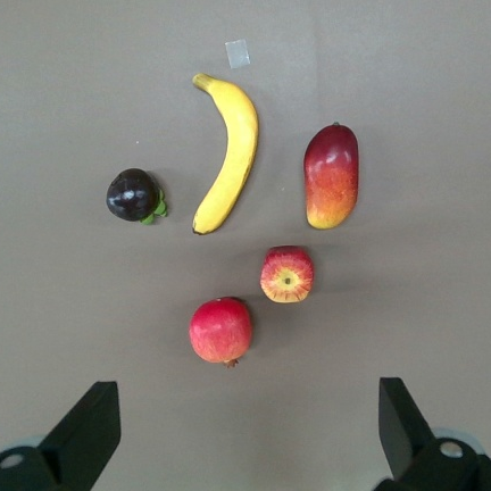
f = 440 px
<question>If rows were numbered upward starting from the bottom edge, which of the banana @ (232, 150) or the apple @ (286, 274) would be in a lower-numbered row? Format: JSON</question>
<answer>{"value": "the apple"}</answer>
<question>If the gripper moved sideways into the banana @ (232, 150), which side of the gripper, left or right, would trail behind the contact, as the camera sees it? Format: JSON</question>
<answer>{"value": "right"}</answer>
